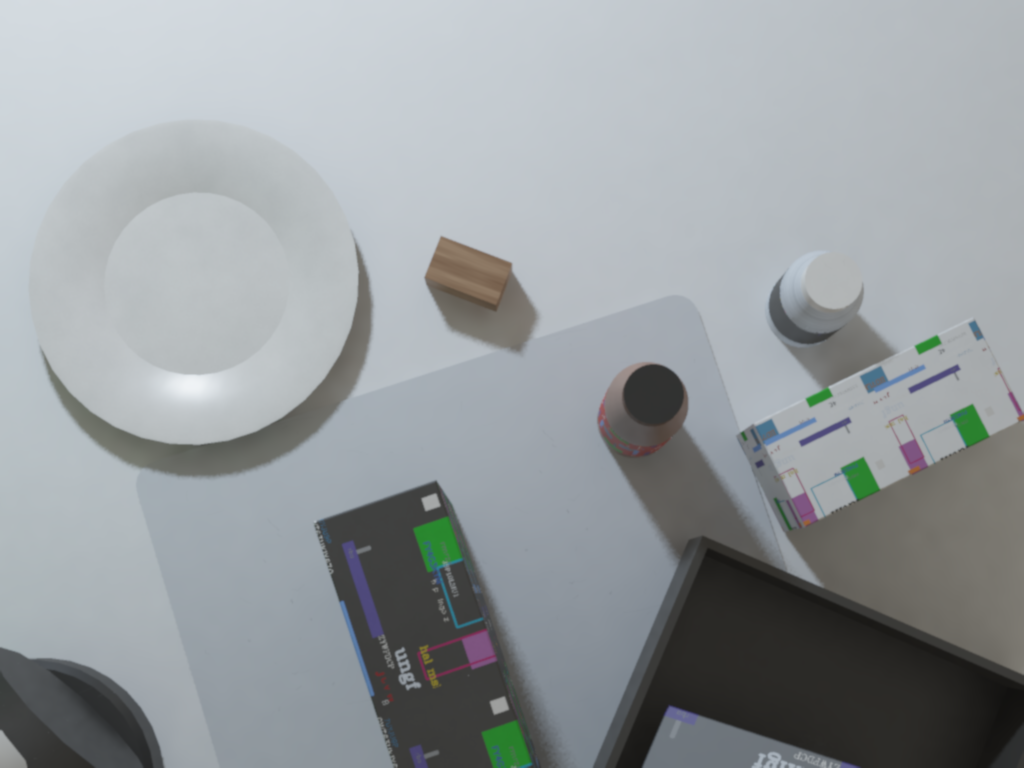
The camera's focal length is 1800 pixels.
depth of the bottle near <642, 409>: 88.6 centimetres.
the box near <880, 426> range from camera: 94.7 centimetres.
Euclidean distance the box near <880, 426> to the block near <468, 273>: 24.3 centimetres.
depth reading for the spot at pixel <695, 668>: 100.6 centimetres.
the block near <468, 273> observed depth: 101.0 centimetres.
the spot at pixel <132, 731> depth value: 97.2 centimetres.
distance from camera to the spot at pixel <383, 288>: 103.5 centimetres.
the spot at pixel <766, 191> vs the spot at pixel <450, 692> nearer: The spot at pixel <450, 692>.
